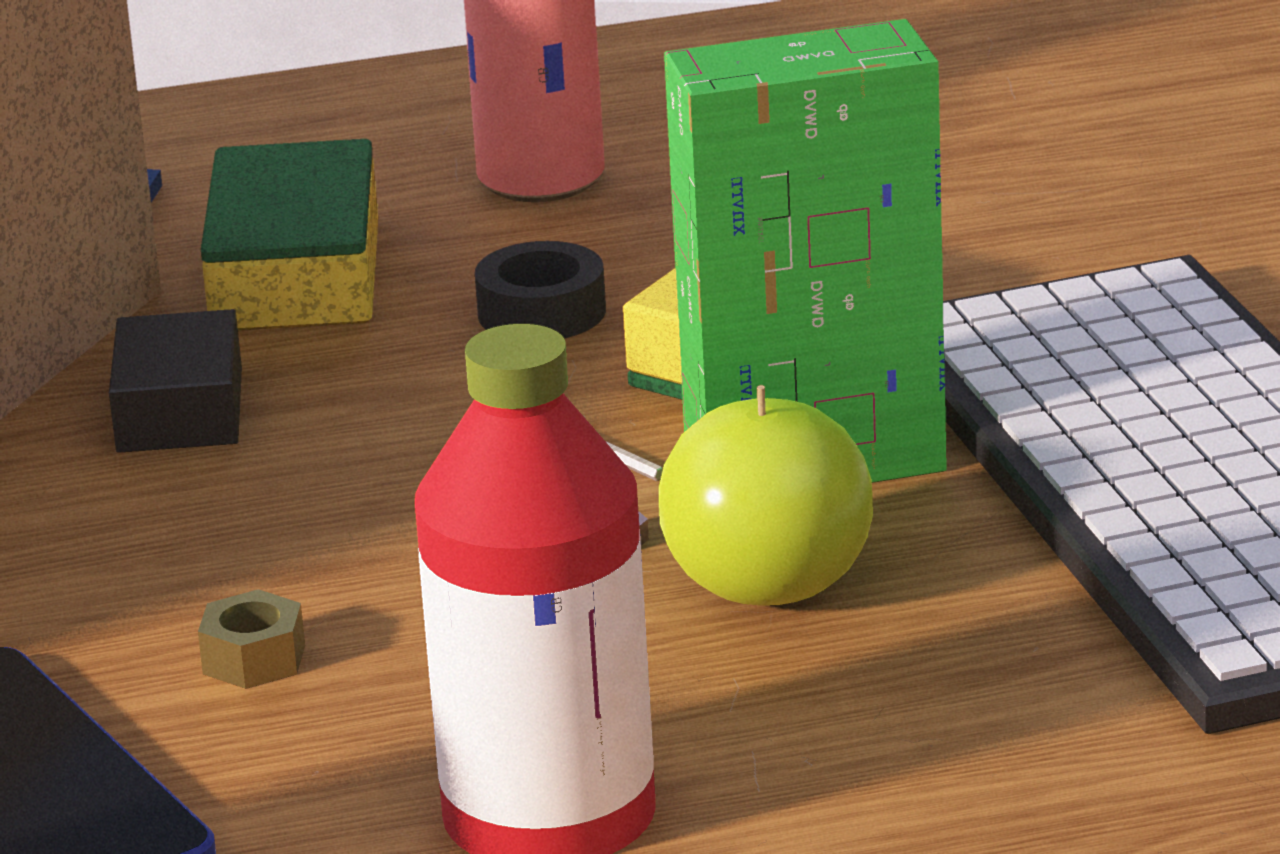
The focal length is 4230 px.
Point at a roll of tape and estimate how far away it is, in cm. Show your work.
Location: (541, 287)
Opposite edges: (476, 290), (604, 290)
Size in pixels = 604 - 476 = 128 px
Real size ≈ 4.9 cm
Distance = focal length * real size / size in pixels = 4230 * 4.9 / 128 = 161.9 cm
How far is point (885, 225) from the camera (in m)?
1.464
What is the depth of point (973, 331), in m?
1.574
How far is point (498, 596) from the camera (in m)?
1.260
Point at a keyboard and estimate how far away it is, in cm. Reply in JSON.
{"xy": [1141, 461], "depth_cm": 148.0}
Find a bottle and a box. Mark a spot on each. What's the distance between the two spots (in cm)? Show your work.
Bottle: at (534, 615), depth ≈ 126.2 cm
Box: at (176, 381), depth ≈ 155.1 cm
Offset in the image plane ≈ 15.7 cm
Depth offset = 155.1 - 126.2 = 28.9 cm
Total distance = sqrt(offset in the image plane^2 + depth offset^2) = sqrt(15.7^2 + 28.9^2) = 32.9 cm
